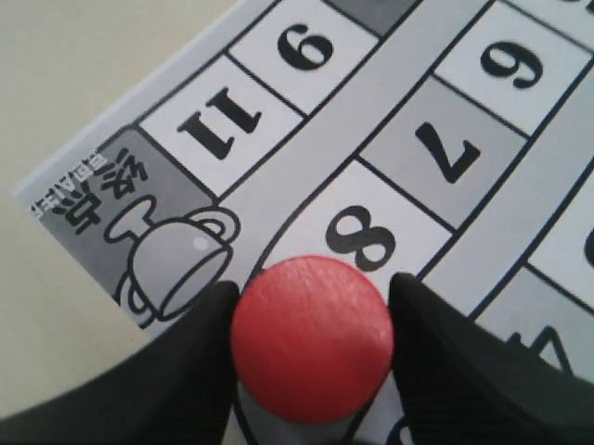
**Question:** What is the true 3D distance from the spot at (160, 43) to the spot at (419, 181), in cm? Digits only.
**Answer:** 11.6

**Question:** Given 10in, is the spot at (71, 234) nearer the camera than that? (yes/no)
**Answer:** Yes.

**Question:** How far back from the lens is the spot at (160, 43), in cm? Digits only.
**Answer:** 18.5

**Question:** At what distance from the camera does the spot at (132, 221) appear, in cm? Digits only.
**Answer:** 16.0

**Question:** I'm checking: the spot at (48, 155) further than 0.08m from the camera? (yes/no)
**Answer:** Yes.

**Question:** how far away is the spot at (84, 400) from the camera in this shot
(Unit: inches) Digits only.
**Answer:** 2.5

